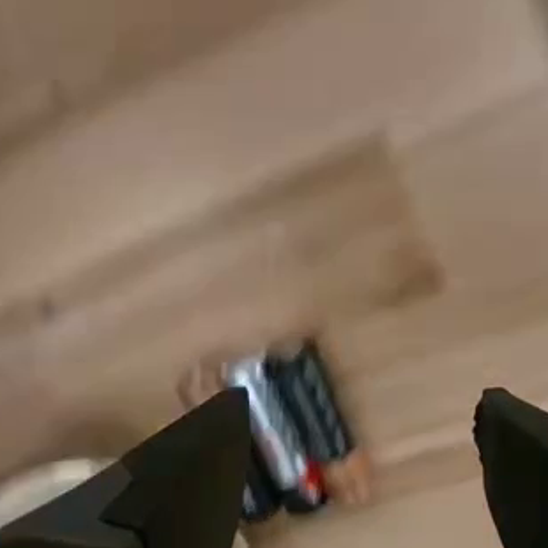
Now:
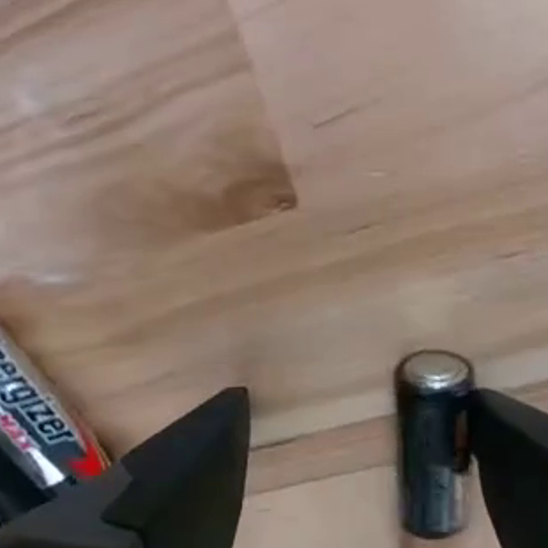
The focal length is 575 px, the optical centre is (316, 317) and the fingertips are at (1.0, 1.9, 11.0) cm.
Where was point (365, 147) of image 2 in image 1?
[487, 253]
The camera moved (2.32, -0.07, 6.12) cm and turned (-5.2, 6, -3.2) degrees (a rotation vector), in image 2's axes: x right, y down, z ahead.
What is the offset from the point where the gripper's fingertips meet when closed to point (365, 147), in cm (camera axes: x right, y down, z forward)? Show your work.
In image 1: (487, 253)
Lens distortion: small
Corrected for the turn = (487, 253) rotated by (5.2, -6, 3.2) degrees = (430, 210)
Disparity in x = 430 - 365 = 65 px
Pixels from centre = 430 - 316 = 114 px
Depth = (focal length * move right - pixels from centre * move ahead) / disparity = (575 * 2.32 - 114 * 6.12) / 65 = (1334 - 697.68) / 65 = 636.32 / 65 = 9.8 cm
Right of the camera = (x - centre x) * depth / focal length = (365 - 316) * 9.8 / 575 = 0.8 cm
Down from the camera = (y - centre y) * depth / focal length = (147 - 317) * 9.8 / 575 = -2.9 cm
From the fingertips = (right, down, depth) - fingertips = (0.8, -2.9, 9.8) - (1.0, 1.9, 11.0) = (-0.2, -4.8, -1.2) cm
Between the fingers? no
